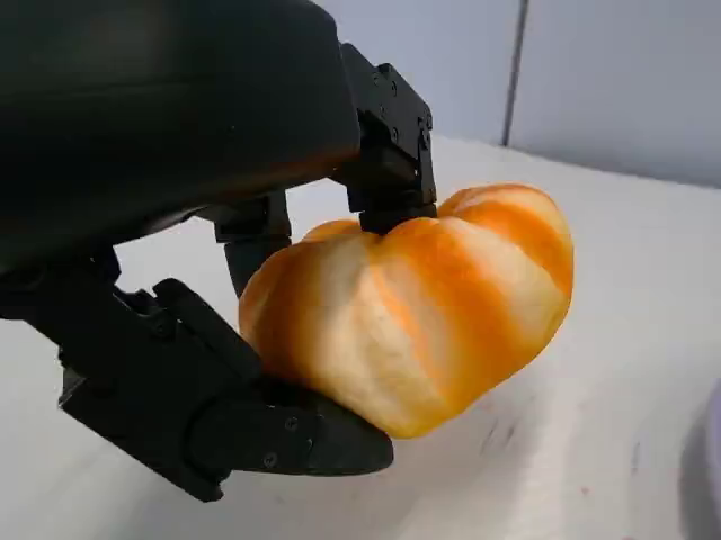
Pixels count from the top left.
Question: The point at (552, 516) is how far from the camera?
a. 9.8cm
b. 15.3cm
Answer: b. 15.3cm

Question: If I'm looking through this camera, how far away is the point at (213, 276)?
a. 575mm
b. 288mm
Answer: b. 288mm

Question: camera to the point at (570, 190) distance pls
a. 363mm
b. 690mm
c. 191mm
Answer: a. 363mm

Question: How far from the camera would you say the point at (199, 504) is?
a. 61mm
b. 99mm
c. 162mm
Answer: c. 162mm

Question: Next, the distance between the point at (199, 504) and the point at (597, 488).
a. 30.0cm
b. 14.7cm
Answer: b. 14.7cm

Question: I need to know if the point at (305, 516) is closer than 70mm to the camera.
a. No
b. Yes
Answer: a. No

